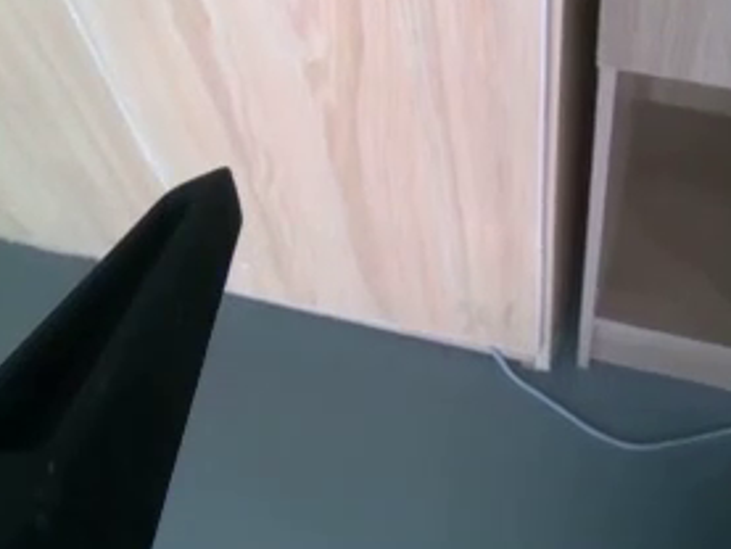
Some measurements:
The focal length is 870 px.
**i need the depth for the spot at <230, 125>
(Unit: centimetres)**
I'd say 91.8cm.

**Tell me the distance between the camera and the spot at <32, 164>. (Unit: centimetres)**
The camera is 113.9cm from the spot at <32, 164>.

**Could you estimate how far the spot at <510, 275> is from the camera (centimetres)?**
About 97.5cm.

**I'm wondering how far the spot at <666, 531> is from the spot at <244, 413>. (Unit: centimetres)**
roughly 58.0cm

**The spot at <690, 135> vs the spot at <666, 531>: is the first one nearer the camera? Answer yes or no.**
no

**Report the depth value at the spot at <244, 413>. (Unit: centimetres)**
Roughly 123.7cm from the viewpoint.

